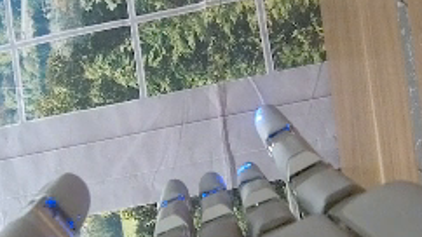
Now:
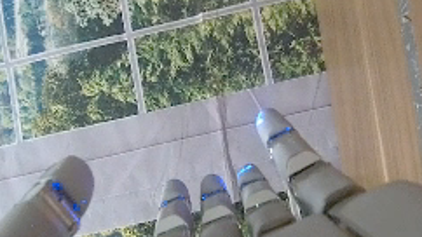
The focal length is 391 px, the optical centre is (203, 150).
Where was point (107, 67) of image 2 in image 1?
[110, 51]
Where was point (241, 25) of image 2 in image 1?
[244, 13]
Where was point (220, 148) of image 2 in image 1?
[220, 135]
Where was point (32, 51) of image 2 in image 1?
[37, 33]
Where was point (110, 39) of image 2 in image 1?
[114, 23]
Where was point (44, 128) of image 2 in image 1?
[47, 109]
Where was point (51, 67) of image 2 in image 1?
[55, 49]
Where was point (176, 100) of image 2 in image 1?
[178, 86]
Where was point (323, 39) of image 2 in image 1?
[325, 29]
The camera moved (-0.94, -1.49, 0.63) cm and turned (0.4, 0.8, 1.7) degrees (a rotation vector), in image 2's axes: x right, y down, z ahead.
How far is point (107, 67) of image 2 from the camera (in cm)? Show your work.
Match in image 1: (110, 51)
Lens distortion: small, but non-square pixels can throw off triangulation
Depth by eye ≈ 60.1 cm
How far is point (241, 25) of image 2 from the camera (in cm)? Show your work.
Match in image 1: (244, 13)
Lens distortion: small, but non-square pixels can throw off triangulation
Depth by eye ≈ 59.1 cm
